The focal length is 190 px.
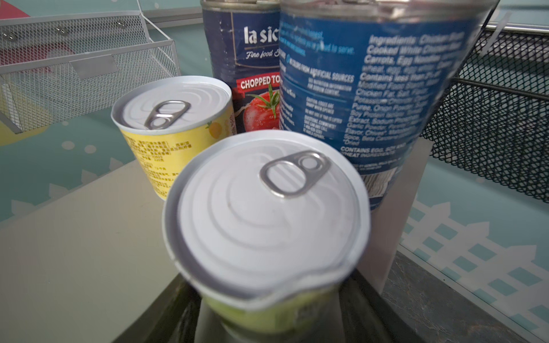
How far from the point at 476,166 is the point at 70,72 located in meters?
0.508

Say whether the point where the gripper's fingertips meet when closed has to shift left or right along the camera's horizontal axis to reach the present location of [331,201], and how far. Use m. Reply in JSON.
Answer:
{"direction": "right", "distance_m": 0.023}

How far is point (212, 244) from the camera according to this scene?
6.1cm

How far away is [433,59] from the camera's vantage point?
0.066 meters

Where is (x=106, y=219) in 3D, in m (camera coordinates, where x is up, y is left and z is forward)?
(-0.037, 0.116, 0.137)

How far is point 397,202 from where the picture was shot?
5.73 inches

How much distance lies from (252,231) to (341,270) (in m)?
0.029

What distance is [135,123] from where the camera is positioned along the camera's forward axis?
11.3 cm

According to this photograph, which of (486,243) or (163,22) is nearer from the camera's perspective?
(486,243)

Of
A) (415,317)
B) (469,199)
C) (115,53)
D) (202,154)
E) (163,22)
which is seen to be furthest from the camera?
(163,22)

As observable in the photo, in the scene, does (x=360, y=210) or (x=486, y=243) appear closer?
(x=360, y=210)

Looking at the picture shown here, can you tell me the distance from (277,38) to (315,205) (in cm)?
10.7

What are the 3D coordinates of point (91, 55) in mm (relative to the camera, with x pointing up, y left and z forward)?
(144, 255, 273)

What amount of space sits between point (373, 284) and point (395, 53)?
0.107 m

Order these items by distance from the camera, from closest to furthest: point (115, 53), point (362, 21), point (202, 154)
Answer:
point (362, 21), point (202, 154), point (115, 53)

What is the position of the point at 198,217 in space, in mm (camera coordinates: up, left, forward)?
(-18, 26, 69)

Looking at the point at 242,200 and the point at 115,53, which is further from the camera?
the point at 115,53

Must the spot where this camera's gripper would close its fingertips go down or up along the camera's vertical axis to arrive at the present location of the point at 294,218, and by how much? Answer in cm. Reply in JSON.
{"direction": "up", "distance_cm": 3.3}

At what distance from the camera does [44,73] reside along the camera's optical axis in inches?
9.94

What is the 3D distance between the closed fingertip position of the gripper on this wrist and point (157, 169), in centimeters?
8.5

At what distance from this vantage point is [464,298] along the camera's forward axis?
0.405 meters

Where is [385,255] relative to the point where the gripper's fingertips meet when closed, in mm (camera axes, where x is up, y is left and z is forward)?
(-2, -72, 23)

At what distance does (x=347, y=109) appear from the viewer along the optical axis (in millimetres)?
78

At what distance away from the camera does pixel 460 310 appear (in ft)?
1.278

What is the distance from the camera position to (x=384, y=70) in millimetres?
68

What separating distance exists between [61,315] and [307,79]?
0.530 ft

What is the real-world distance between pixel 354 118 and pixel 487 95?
0.555 feet
